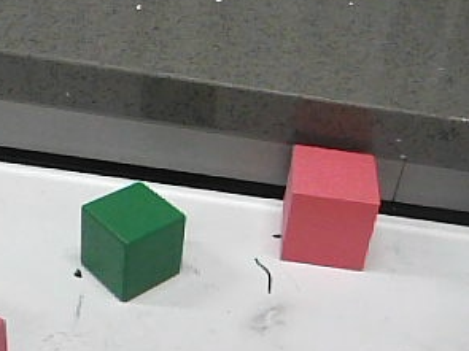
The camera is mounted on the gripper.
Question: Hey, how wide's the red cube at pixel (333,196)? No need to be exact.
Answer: Maybe 6 cm.

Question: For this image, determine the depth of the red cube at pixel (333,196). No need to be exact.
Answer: The red cube at pixel (333,196) sits about 51 cm away.

